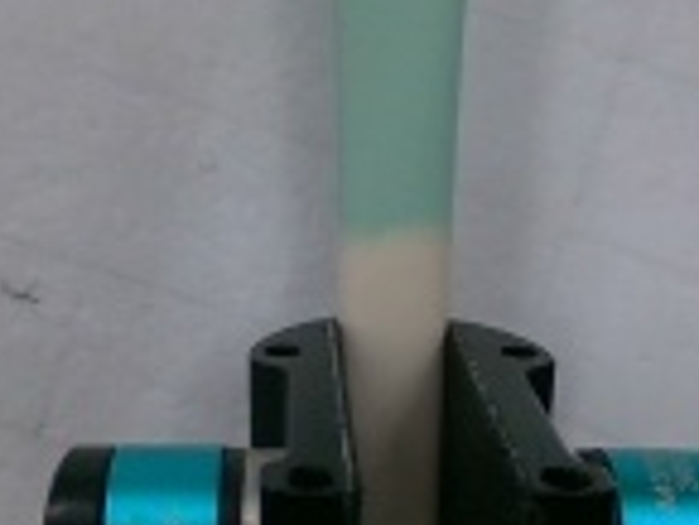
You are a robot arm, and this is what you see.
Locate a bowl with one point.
No bowl in view
